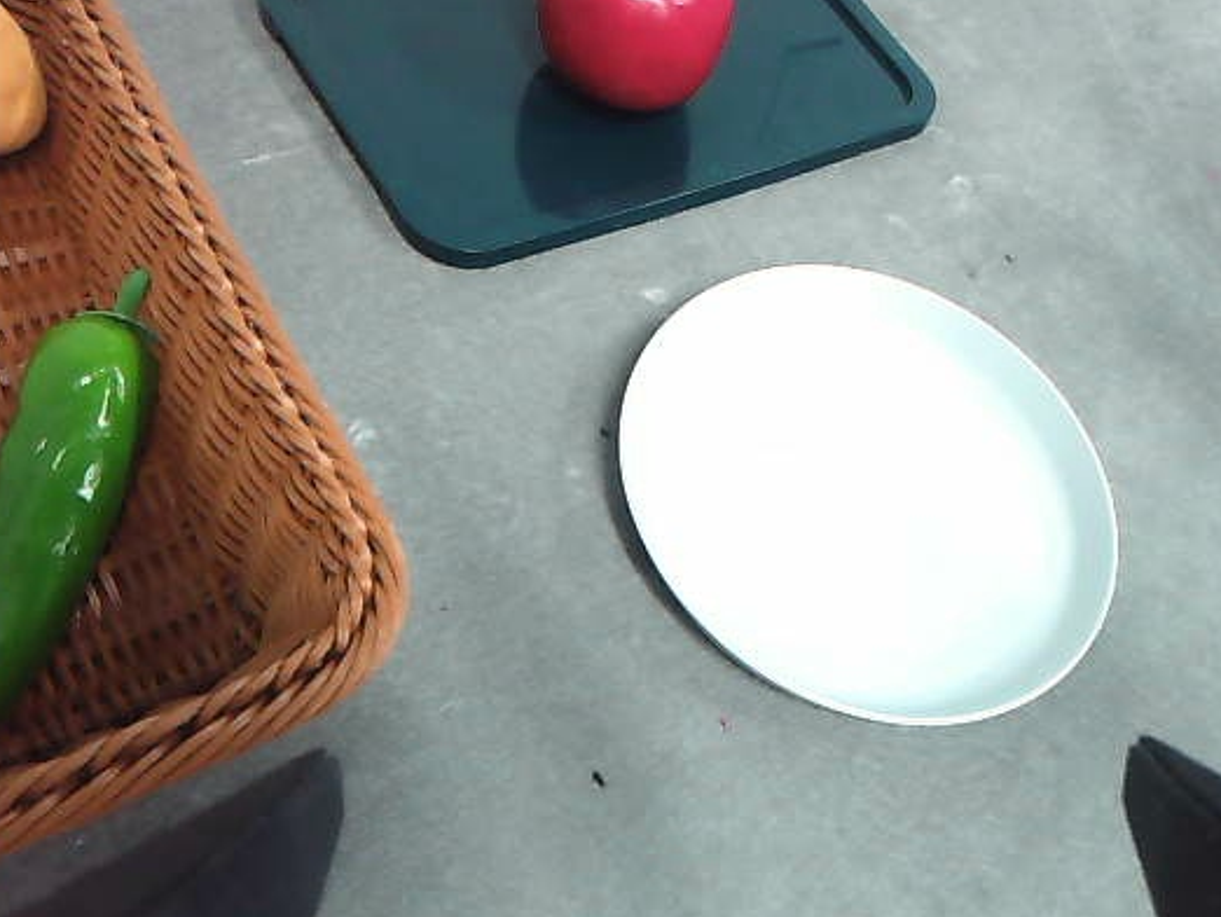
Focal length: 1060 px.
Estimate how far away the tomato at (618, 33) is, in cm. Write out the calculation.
Physical size ≈ 7.5 cm
Edges: (541, 33), (730, 33)
Apparent size = 730 - 541 = 189 px
Depth = focal length · physical size / apparent size = 1060 · 7.5 / 189 = 42.1 cm
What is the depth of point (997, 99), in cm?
53.5
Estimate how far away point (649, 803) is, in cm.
31.6
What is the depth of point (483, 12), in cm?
45.8
